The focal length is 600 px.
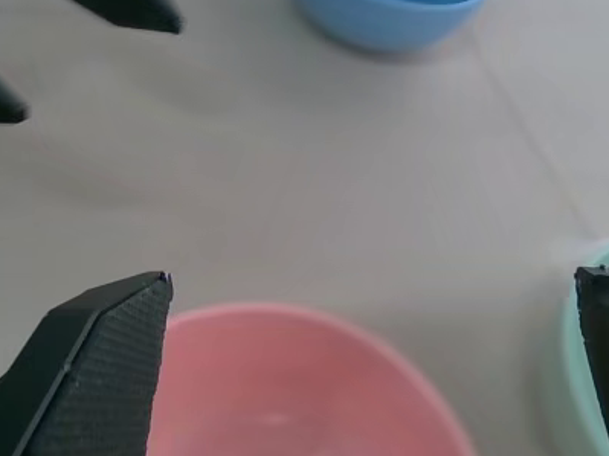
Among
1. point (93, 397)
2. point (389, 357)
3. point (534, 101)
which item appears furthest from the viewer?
point (534, 101)

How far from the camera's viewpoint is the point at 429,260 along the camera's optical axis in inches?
11.27

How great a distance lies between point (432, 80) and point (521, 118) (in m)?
0.059

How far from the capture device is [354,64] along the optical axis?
0.346m

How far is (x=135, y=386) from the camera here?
0.084 metres

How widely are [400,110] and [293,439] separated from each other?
193mm

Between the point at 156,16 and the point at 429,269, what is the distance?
16.2 cm

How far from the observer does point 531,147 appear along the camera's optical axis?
0.348 m

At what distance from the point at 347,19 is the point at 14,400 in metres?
0.291

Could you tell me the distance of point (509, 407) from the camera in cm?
24.9

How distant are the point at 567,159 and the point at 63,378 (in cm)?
34.3

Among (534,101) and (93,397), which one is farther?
(534,101)

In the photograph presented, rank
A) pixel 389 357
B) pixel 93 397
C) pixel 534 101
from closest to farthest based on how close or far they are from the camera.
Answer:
pixel 93 397, pixel 389 357, pixel 534 101

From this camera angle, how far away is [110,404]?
0.075 meters

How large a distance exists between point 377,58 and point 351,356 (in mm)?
211

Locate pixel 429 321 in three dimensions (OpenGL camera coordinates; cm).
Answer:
(5.5, -4.1, -26.6)

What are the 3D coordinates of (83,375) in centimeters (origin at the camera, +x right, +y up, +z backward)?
(-2.5, -1.6, -6.7)

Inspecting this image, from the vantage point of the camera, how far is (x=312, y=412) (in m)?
0.218

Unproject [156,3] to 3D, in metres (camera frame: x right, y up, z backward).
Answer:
(-0.057, 0.086, -0.230)

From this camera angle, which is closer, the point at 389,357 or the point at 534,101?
the point at 389,357

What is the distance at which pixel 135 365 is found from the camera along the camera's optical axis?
0.085m

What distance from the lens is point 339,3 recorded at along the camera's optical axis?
0.309 metres
